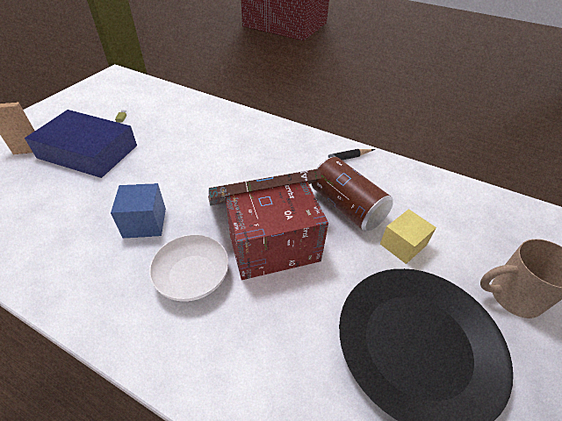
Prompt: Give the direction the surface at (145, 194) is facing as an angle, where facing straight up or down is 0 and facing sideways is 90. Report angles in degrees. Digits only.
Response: 0

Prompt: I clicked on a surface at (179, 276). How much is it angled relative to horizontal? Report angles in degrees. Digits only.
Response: 0

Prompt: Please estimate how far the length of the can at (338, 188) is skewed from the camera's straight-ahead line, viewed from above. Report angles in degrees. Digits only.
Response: 40

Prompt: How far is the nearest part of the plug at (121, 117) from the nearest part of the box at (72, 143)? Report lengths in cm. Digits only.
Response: 5.0

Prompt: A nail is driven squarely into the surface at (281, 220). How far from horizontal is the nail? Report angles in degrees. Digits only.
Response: 90

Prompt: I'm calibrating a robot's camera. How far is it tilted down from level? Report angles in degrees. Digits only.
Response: 47

